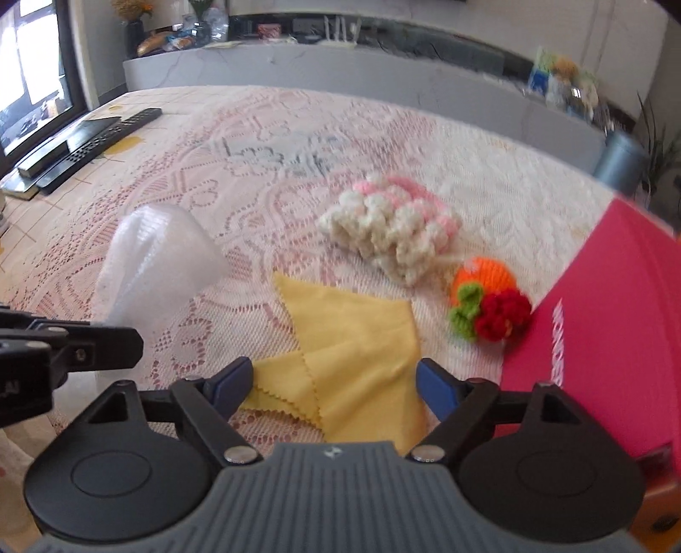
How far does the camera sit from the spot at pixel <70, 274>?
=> 7.5 in
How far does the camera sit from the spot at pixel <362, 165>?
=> 11.5 in
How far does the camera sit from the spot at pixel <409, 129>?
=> 14.4 in
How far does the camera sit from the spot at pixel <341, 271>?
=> 8.2 in
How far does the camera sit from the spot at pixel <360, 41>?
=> 53.6 in
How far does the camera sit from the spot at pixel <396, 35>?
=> 51.3 in
